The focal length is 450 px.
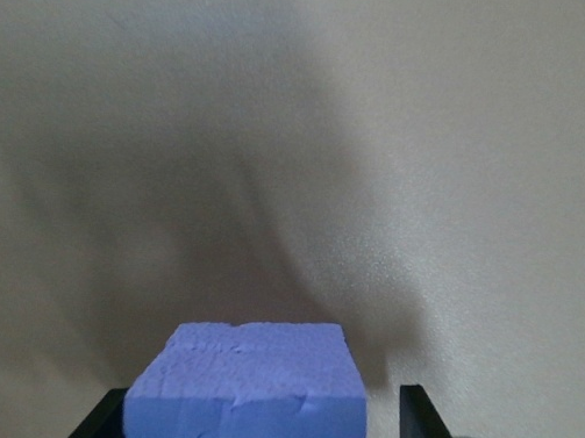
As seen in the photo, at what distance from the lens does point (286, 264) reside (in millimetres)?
160

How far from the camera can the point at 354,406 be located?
0.105 m

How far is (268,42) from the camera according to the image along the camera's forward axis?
6.16 inches

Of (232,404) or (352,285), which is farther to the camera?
(352,285)

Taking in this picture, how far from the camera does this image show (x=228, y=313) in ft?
0.527

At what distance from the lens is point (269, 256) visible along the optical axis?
0.160 m

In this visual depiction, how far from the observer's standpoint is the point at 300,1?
6.14 inches

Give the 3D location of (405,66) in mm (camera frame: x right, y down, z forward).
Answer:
(39, -53, 157)

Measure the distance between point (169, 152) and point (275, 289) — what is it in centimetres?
6.1

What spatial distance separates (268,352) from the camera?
0.133m

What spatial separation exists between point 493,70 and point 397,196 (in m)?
0.056

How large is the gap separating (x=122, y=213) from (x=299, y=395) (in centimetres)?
9.2

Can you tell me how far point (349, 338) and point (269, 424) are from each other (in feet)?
0.204

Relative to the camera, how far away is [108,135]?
157 millimetres

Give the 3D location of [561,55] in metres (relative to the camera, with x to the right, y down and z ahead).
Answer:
(0.095, -0.058, 0.158)

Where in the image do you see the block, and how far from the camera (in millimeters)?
(247, 413), 105 millimeters

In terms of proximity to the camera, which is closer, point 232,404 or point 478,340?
point 232,404
